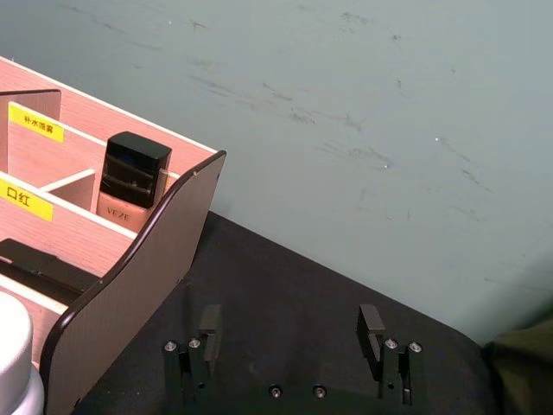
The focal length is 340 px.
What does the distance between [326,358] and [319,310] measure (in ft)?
0.198

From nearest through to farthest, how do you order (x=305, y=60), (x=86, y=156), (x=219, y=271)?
(x=86, y=156), (x=219, y=271), (x=305, y=60)

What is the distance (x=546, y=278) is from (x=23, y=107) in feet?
1.874

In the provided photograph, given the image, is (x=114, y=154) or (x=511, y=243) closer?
(x=114, y=154)

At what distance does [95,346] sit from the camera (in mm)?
200

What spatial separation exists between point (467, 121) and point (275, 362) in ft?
1.055

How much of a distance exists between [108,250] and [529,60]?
41.9cm

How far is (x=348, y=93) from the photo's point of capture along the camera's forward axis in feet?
1.292

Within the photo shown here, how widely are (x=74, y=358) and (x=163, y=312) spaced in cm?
12.0

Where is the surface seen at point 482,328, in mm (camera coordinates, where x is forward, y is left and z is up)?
(453, -280, -163)

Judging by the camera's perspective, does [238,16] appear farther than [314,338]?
Yes

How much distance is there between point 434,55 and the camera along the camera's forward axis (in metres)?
0.357

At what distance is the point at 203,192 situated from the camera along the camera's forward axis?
28.3 centimetres

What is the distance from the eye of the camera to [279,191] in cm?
46.0

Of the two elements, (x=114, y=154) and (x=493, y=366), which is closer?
(x=114, y=154)

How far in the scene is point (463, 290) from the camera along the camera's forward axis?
440 millimetres

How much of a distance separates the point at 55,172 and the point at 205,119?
8.42 inches

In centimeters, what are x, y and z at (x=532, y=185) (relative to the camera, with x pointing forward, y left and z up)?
(37.6, -28.8, 2.5)

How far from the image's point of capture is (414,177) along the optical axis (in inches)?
16.01

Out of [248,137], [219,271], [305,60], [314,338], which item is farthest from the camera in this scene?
[248,137]

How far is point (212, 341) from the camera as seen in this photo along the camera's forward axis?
14.1cm

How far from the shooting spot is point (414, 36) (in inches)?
14.03

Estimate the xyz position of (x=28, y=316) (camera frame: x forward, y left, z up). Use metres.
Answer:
(0.101, 0.074, -0.032)
